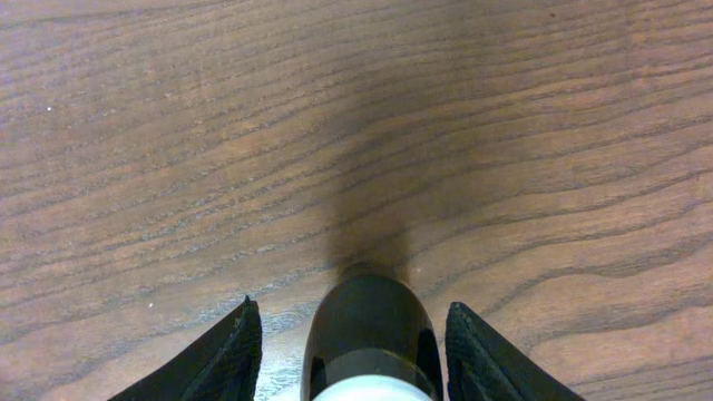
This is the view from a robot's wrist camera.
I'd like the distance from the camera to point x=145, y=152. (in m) 0.161 m
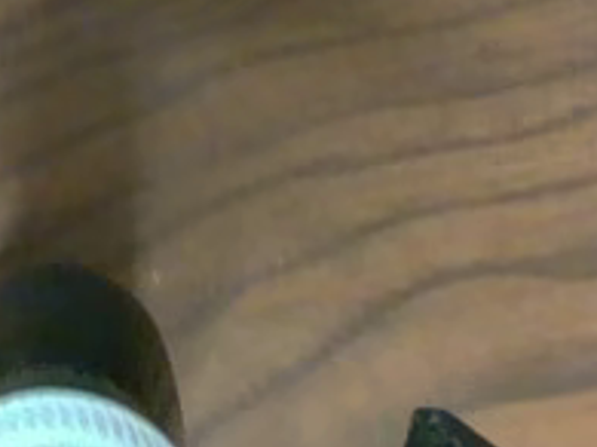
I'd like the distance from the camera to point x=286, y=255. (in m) 0.200 m
